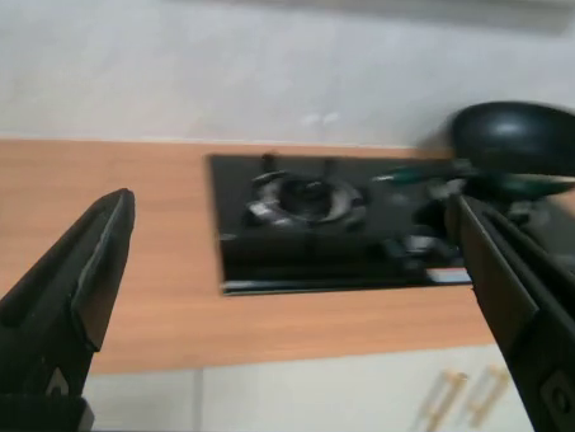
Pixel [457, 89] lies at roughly 96cm from the camera.
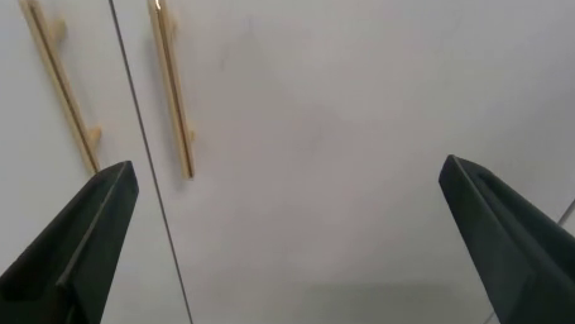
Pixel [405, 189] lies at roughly 35cm from the camera.
